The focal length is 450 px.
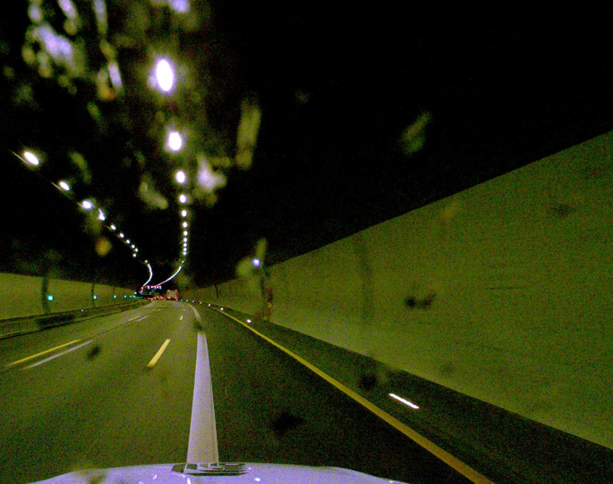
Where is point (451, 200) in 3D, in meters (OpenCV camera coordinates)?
(2.07, -0.58, 7.70)

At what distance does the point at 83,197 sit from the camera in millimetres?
25920

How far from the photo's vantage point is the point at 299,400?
6496 mm

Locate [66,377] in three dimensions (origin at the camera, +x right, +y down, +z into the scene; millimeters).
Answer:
(-4535, 2498, 7566)

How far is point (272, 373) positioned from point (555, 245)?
4991 millimetres

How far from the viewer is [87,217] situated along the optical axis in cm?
3032

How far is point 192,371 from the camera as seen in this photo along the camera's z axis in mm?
8726

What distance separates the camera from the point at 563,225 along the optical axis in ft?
19.2

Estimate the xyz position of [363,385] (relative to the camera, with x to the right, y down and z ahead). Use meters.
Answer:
(0.85, 2.31, 7.51)

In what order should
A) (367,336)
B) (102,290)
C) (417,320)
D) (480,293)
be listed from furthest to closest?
(102,290), (367,336), (417,320), (480,293)

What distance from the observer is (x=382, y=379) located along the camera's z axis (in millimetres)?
8112

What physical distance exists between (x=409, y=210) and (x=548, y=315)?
132 inches

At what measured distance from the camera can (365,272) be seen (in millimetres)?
11846

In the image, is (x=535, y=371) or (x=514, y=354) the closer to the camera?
(x=535, y=371)

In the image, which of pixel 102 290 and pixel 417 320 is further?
pixel 102 290

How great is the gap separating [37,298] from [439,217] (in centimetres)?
3339

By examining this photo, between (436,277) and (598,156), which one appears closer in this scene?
(598,156)

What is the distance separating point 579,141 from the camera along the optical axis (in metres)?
5.42

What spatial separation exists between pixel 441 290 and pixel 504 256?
1.75 meters

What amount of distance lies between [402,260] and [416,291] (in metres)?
0.78

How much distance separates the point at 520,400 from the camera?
6.12 metres

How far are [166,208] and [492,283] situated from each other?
91.3 feet

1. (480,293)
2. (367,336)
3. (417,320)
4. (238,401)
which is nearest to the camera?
(238,401)
